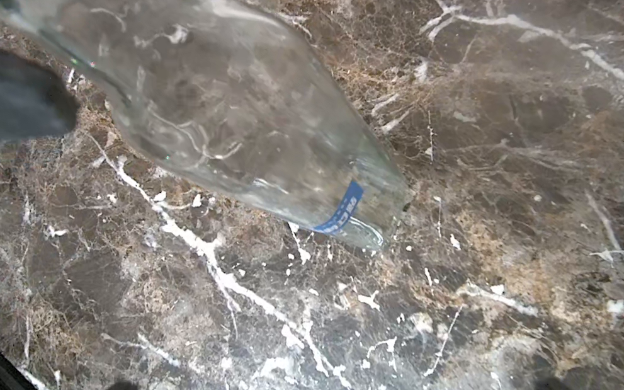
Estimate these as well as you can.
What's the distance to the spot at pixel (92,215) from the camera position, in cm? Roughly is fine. about 40 centimetres
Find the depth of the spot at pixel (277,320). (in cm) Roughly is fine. about 31 centimetres
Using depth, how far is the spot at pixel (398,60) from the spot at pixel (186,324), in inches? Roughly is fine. about 10 inches
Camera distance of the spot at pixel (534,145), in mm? about 262 millimetres
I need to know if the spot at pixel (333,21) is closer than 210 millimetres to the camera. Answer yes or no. no
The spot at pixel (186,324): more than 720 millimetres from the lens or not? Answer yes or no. no
